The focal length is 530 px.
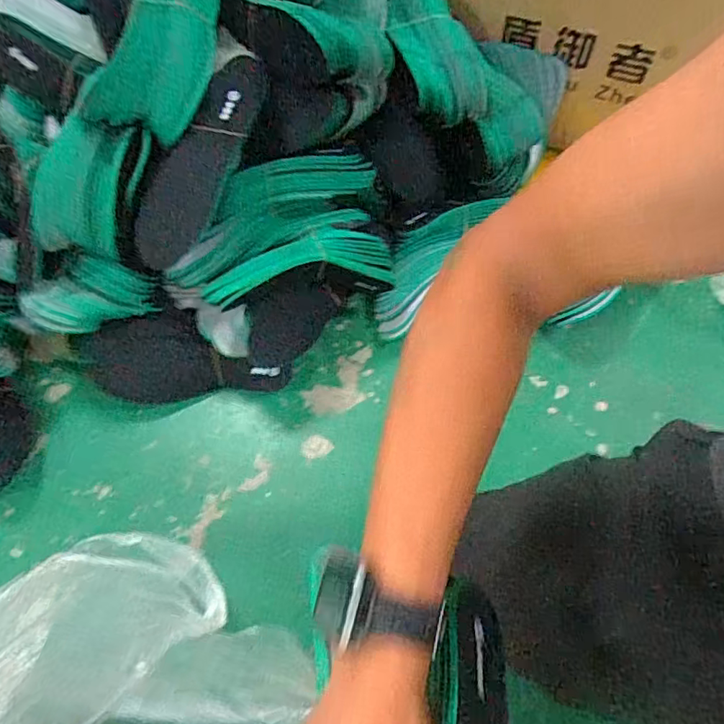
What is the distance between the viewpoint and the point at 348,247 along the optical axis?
0.725 metres

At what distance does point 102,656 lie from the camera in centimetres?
41.0

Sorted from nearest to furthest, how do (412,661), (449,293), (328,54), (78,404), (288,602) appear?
(412,661), (449,293), (288,602), (328,54), (78,404)

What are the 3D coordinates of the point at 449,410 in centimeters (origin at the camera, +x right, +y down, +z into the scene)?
(4.9, 2.7, 30.1)

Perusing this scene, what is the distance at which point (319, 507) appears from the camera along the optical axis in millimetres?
700

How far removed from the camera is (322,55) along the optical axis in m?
0.709

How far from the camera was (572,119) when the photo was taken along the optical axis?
3.033 ft

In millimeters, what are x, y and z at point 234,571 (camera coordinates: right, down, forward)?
(-156, 256, 653)

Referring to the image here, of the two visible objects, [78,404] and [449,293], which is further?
[78,404]

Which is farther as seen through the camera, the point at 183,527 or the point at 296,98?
the point at 296,98

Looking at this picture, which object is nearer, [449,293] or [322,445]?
[449,293]

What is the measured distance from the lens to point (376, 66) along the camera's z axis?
28.74 inches

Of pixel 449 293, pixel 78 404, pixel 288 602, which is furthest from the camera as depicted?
pixel 78 404

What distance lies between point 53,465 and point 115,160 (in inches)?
16.32

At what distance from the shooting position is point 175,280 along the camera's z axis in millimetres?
750

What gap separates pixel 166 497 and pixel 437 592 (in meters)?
0.539

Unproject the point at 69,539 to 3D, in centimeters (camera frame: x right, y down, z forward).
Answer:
(-37.2, 22.6, 67.8)

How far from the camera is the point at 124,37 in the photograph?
0.695 m

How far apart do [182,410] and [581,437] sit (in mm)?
573

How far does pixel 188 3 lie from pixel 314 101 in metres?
0.200

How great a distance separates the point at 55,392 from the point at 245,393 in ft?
0.912

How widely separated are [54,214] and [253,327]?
283 millimetres

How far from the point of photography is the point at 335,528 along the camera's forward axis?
0.687 meters
